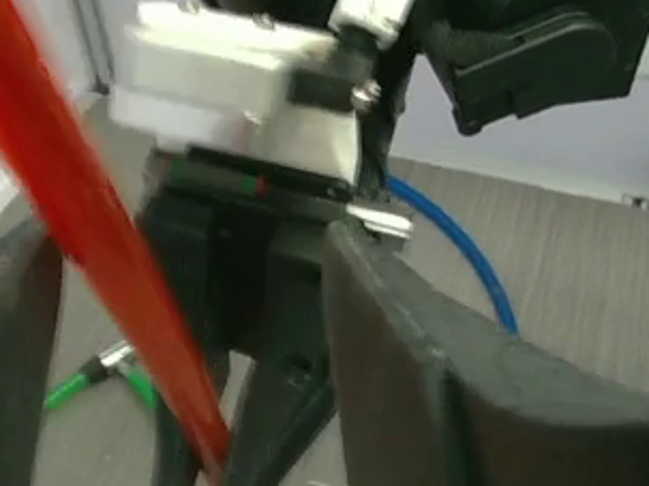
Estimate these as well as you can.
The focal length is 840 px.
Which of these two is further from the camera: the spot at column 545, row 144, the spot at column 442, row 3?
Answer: the spot at column 545, row 144
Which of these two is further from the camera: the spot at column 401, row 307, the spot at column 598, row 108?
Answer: the spot at column 598, row 108
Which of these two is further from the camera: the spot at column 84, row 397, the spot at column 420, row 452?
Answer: the spot at column 84, row 397
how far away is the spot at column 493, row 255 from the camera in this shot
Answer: roughly 840 millimetres
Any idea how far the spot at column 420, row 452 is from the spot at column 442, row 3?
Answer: roughly 233 millimetres
